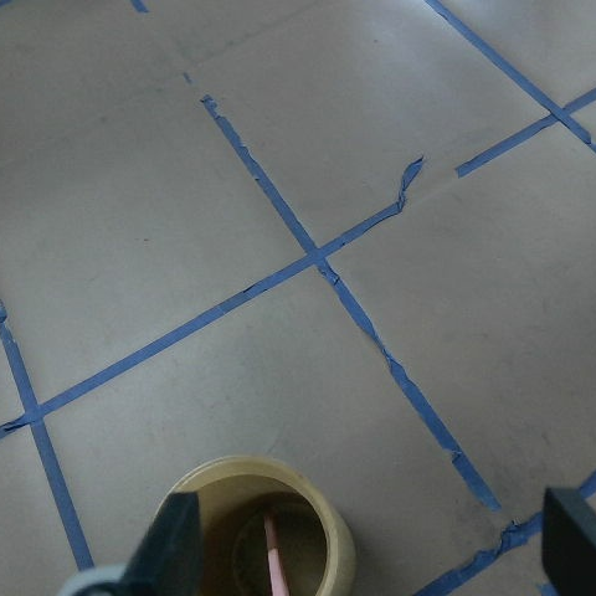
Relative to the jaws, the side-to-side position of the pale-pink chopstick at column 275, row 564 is 3.7 centimeters left.
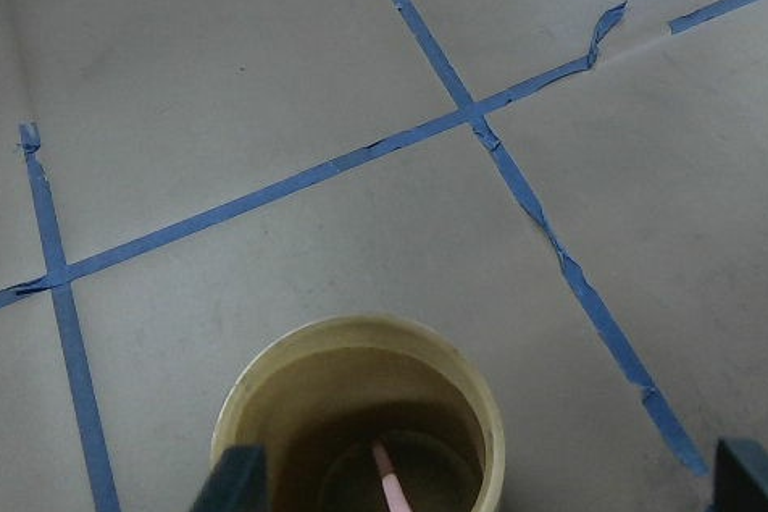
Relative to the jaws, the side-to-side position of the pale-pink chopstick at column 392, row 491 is 2.5 centimeters left.
